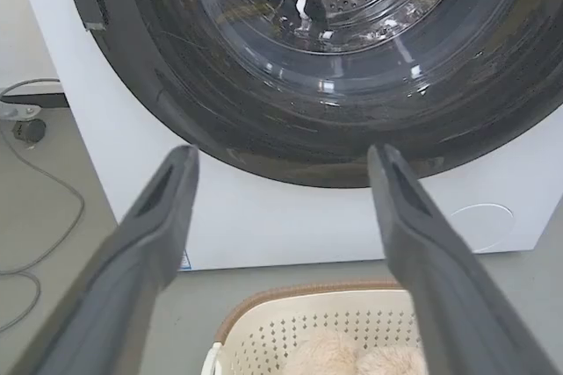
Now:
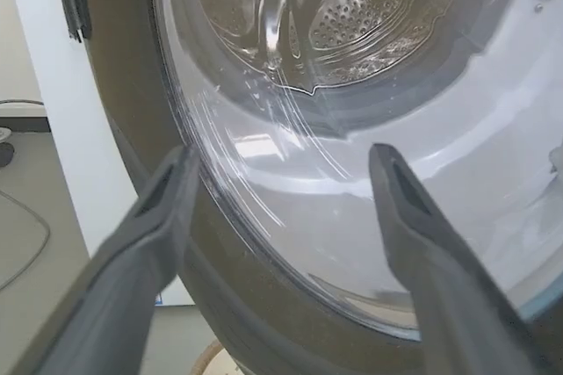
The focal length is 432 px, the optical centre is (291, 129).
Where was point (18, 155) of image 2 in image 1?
[50, 130]
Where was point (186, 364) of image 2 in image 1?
[213, 327]
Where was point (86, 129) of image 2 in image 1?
[104, 110]
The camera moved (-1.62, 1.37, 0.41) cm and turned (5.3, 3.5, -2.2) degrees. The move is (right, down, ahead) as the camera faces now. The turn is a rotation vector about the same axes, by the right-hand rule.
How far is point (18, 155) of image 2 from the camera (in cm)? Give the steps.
Match in image 1: (50, 130)
Lens distortion: small
With the camera's turn undone = (50, 130) rotated by (-5.3, -3.5, 2.2) degrees = (13, 161)
Disparity in y = 161 - 155 = 6 px, too small to triangulate
Estimated depth ~ 98.1 cm
